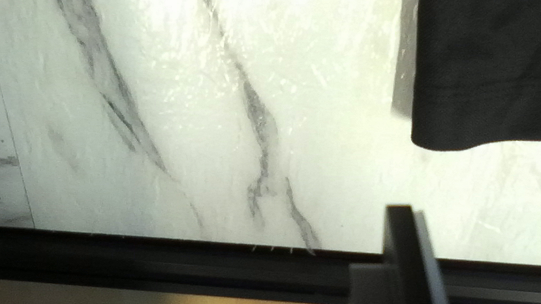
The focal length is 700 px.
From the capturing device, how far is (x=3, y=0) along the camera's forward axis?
26.6 cm

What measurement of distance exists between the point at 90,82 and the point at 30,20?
30 mm

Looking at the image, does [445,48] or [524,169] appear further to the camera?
[524,169]

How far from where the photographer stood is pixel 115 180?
0.309 metres

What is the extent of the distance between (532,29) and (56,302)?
0.262 m

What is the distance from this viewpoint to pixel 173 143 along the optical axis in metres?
0.296

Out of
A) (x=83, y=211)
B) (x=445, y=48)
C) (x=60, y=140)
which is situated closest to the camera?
(x=445, y=48)

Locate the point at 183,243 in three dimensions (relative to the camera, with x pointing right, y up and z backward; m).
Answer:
(-0.040, -0.042, -0.327)

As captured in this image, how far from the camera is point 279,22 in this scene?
262 millimetres

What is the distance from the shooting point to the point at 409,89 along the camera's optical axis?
27.3cm

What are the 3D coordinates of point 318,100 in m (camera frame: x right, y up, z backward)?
(0.019, 0.020, -0.279)

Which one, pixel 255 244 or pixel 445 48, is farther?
pixel 255 244

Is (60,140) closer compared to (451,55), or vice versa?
(451,55)

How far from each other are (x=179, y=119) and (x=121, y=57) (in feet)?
0.105

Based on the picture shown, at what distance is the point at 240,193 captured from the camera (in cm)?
30.8

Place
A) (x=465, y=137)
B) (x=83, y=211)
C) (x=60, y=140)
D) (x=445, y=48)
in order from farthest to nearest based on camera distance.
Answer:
1. (x=83, y=211)
2. (x=60, y=140)
3. (x=465, y=137)
4. (x=445, y=48)

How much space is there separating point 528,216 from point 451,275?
0.045 m

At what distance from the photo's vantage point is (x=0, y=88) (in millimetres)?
288

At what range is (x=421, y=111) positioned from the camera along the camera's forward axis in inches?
10.44

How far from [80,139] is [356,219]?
0.120 m

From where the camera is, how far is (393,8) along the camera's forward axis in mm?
256

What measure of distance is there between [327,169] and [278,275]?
0.058 m

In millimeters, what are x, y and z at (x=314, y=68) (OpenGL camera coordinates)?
(17, 30, -271)
